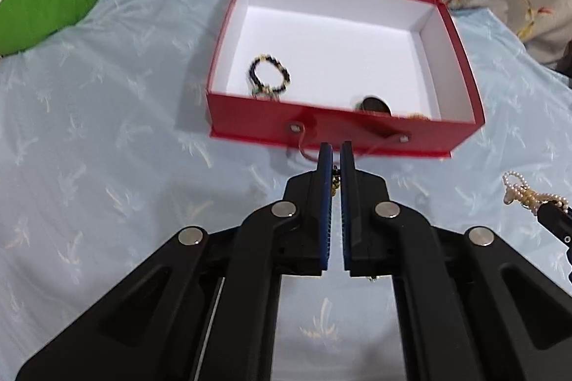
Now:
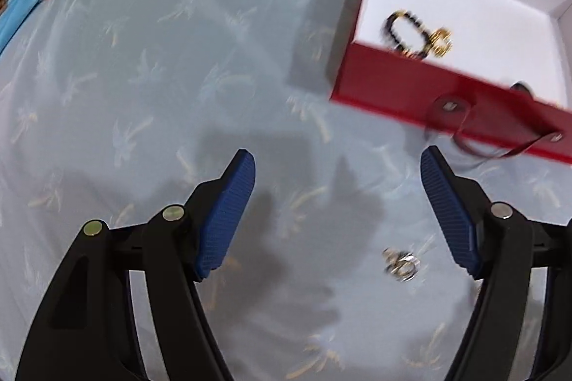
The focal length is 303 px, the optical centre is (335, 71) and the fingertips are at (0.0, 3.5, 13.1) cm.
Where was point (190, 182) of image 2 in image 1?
[119, 210]
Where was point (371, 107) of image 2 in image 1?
[241, 138]
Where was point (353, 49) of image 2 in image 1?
[212, 98]
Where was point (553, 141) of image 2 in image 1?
[403, 142]
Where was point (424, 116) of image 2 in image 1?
[282, 139]
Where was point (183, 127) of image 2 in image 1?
[107, 170]
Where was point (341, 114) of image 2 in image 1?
[219, 146]
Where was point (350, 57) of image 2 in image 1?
[212, 105]
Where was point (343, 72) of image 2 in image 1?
[212, 116]
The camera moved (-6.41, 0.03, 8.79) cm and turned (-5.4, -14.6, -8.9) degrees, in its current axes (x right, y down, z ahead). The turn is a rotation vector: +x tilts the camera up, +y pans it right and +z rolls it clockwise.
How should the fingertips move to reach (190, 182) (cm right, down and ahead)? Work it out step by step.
Match in image 1: (119, 210)
Lens distortion: too large to triangulate
Estimated depth ≈ 21.4 cm
Right of the camera ≈ -11.8 cm
Down from the camera ≈ 9.0 cm
Offset = (right, down, depth) − fingertips = (-11.8, 9.0, 21.4) − (0.0, 3.5, 13.1) = (-11.8, 5.5, 8.3) cm
Between the fingers? no
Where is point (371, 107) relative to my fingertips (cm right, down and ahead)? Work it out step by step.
Match in image 1: (241, 138)
Lens distortion: too large to triangulate
Estimated depth ≈ 28.4 cm
Right of the camera = (x − centre x) × depth / focal length = (371 − 335) × 28.4 / 303 = 3.4 cm
Down from the camera = (y − centre y) × depth / focal length = (107 − 71) × 28.4 / 303 = 3.4 cm
Offset = (right, down, depth) − fingertips = (3.4, 3.4, 28.4) − (0.0, 3.5, 13.1) = (3.4, -0.1, 15.3) cm
Between the fingers? no
